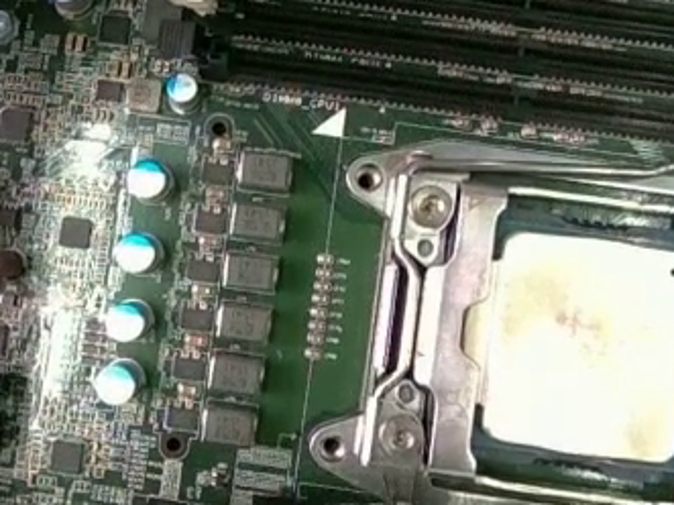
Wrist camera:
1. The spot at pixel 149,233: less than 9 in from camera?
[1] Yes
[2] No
[1] Yes
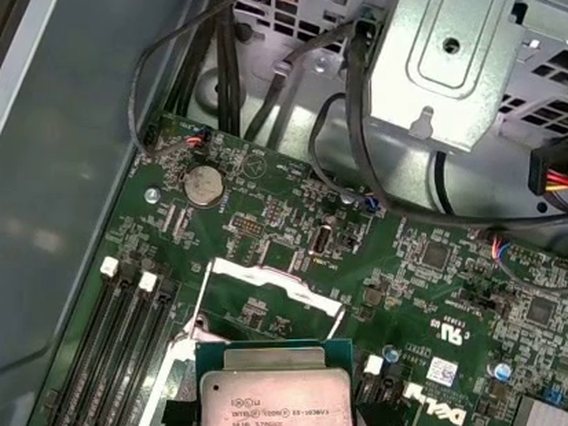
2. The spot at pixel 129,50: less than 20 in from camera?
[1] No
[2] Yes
[2] Yes
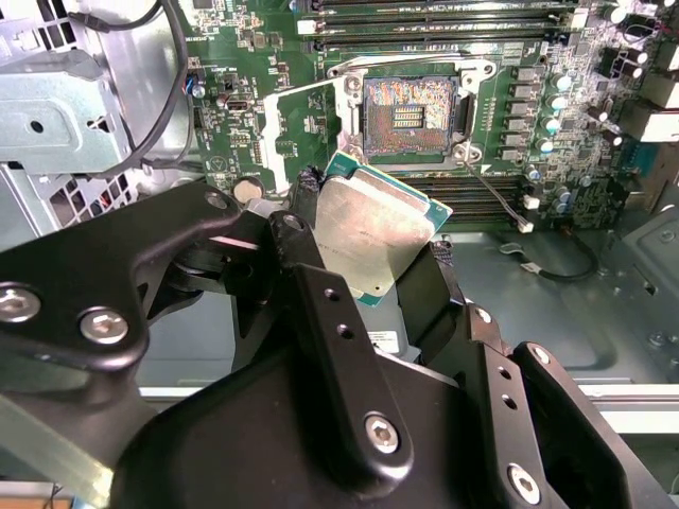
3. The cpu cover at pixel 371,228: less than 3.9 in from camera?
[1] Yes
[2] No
[2] No
